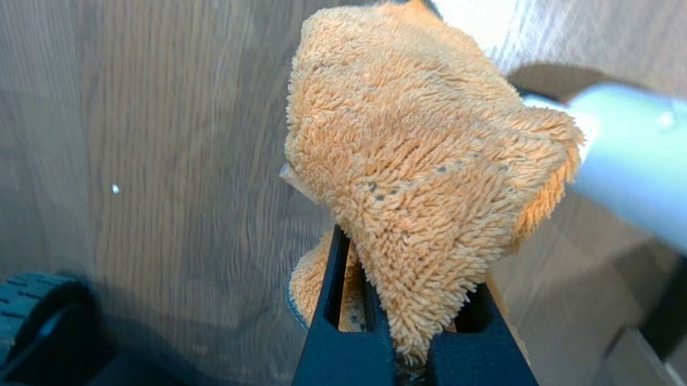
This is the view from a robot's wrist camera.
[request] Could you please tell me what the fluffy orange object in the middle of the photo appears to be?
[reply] It appears to be a fluffy cleaning cloth.
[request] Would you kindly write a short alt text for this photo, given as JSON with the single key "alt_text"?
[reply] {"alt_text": "A robot gripper holding a fluffy orange cloth above a wood-look floor, with a blurry white object to the right and part of a dark wheel at the lower left."}
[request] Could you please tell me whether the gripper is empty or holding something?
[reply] Holding something
[request] In three-dimensional space, how far apart are the white tube at pixel column 665, row 165 and the spot at column 572, row 284?
[reply] 27.4 centimeters
